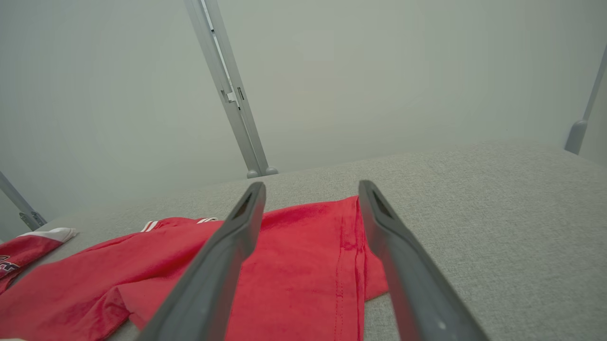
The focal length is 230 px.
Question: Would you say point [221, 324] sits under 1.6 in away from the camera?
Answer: no

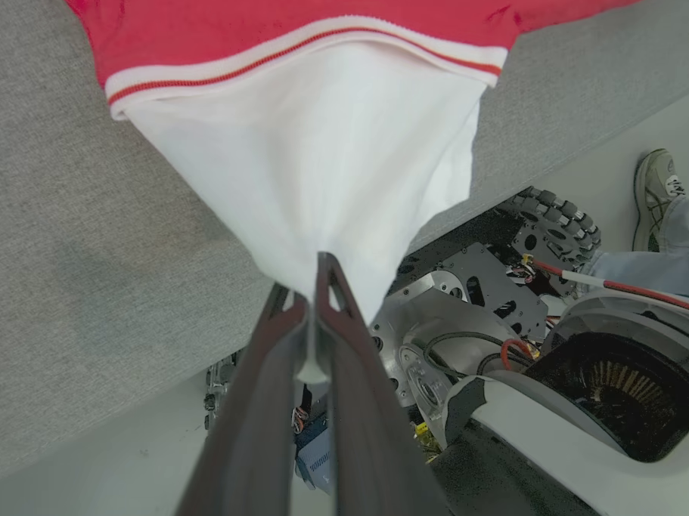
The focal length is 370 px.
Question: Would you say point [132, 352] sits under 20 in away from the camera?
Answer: yes

